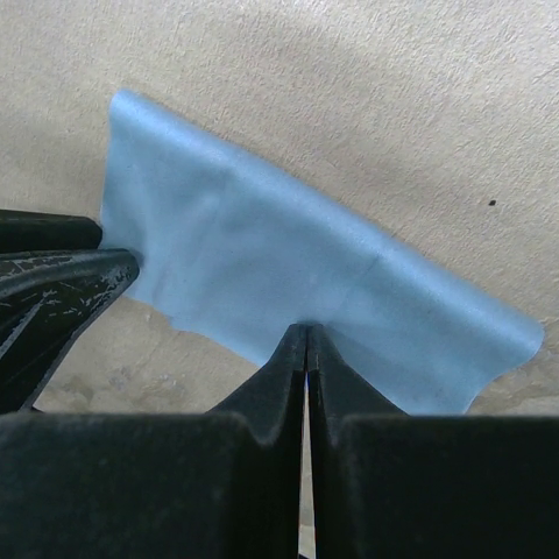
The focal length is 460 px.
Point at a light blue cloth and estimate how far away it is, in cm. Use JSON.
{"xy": [245, 250], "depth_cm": 14.5}
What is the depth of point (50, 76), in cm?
13.9
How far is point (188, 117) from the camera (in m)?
0.134
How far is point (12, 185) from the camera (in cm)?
15.9
